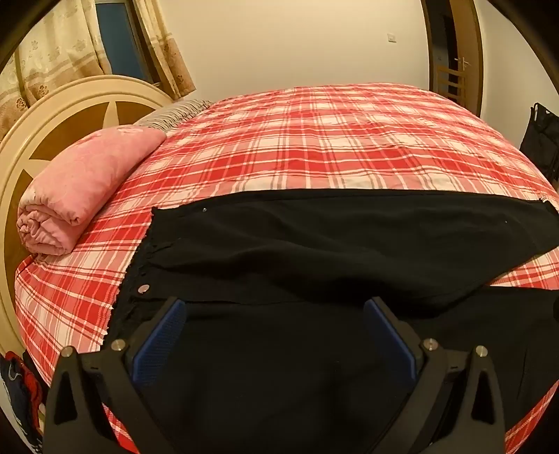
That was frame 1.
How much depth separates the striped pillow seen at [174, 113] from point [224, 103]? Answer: Around 145 mm, I think.
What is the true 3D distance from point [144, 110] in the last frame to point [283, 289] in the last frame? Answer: 1504 mm
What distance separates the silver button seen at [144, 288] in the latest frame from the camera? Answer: Somewhere near 225 mm.
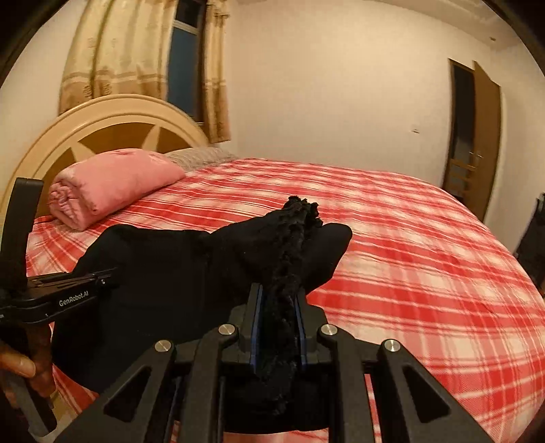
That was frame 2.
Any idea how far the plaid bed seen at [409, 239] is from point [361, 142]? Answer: Just about 1791 mm.
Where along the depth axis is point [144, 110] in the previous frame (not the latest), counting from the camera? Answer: I'd estimate 1042 mm.
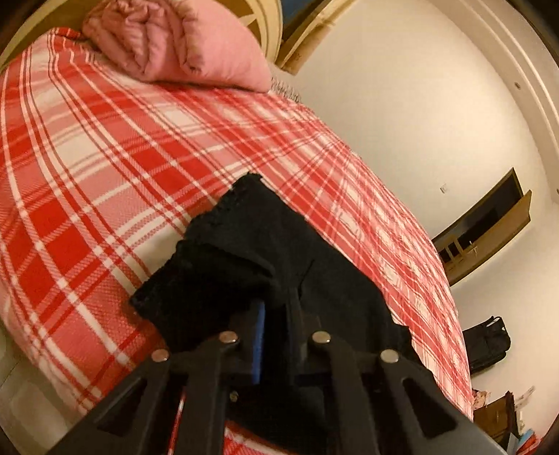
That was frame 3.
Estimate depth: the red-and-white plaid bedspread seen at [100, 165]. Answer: That's 161 mm.
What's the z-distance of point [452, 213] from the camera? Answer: Close to 2060 mm.
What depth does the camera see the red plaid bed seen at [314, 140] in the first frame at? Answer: The red plaid bed seen at [314, 140] in the first frame sits about 456 mm away.
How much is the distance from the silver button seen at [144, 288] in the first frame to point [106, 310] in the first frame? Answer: It's about 98 mm.
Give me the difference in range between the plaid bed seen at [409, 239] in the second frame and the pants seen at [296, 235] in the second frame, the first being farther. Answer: 338 mm.
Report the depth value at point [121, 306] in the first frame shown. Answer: About 221 mm from the camera.
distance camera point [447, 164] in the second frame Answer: Approximately 1674 mm.
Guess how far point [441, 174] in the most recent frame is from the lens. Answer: The depth is 1915 mm.
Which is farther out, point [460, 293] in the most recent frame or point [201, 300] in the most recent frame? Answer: Farther: point [460, 293] in the most recent frame
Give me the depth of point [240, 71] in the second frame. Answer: Close to 1680 mm.
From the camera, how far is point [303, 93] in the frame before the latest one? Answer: Point [303, 93] in the frame before the latest one sits about 1763 mm away.
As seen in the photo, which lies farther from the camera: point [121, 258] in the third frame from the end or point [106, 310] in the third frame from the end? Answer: My answer is point [121, 258] in the third frame from the end.
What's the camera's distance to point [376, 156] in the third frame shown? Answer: 1991 mm.
